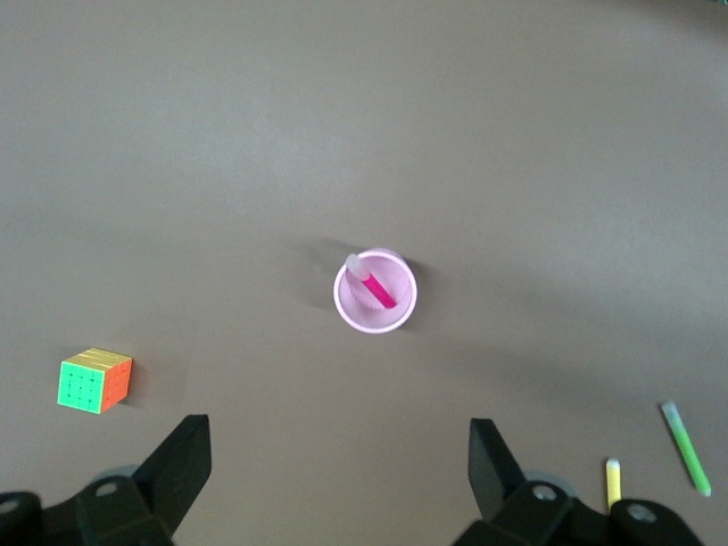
Find the pink marker. Give the pixel, then the depth in cm. Format: JSON
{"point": [374, 284], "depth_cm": 50}
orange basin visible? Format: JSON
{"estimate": false}
Depth to pixel (628, 345), please. Give it in cm. Round it. Format: JSON
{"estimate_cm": 56}
Can you tell how far pixel (626, 439) is from the camera, in cm? Round it. Format: JSON
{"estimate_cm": 58}
